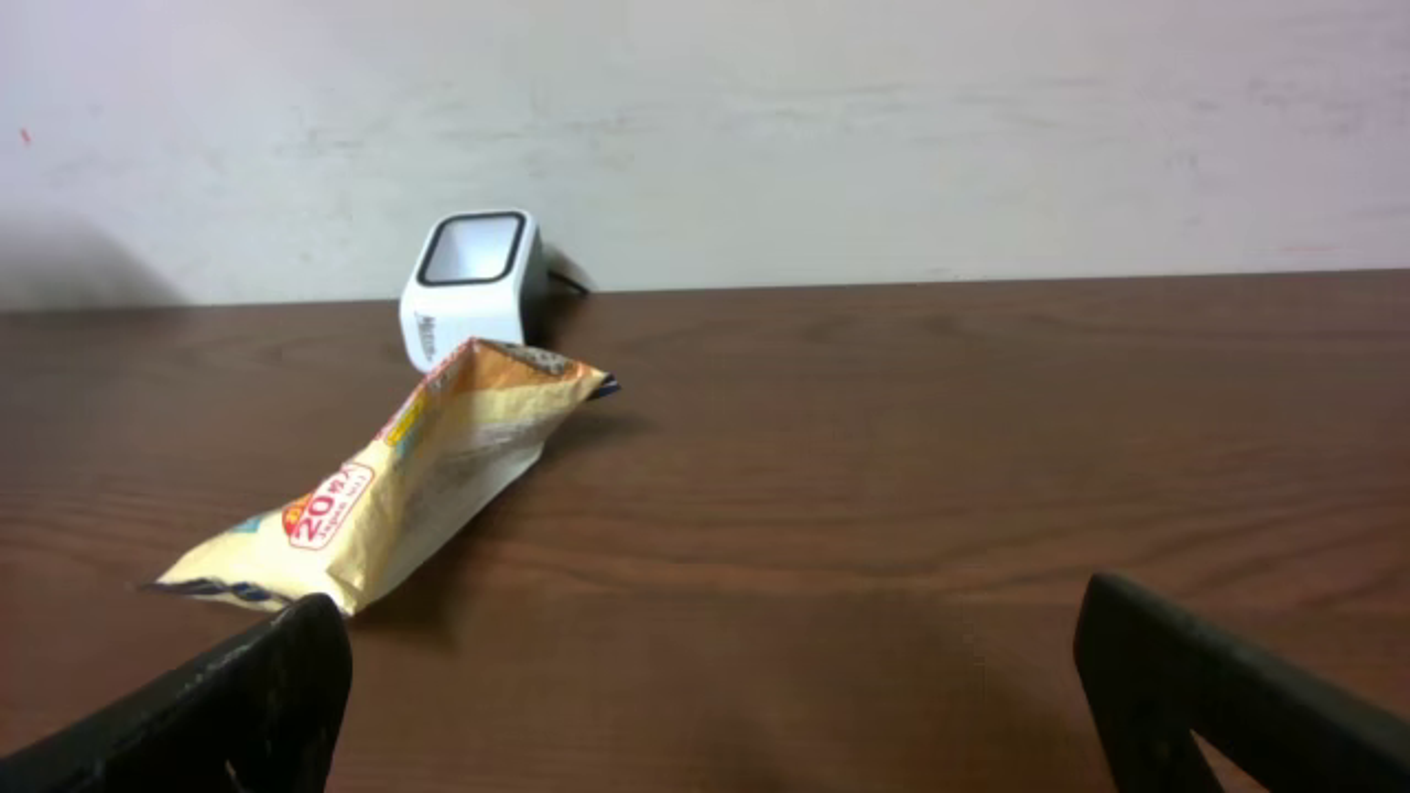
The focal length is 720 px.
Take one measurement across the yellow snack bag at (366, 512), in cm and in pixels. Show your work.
Real size ≈ 17.7 cm
Edges: (243, 605), (569, 359)
Apparent size = sqrt((569 - 243)^2 + (605 - 359)^2) = 408 px
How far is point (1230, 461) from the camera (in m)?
0.368
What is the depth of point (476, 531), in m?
0.372
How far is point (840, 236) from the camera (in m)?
0.589
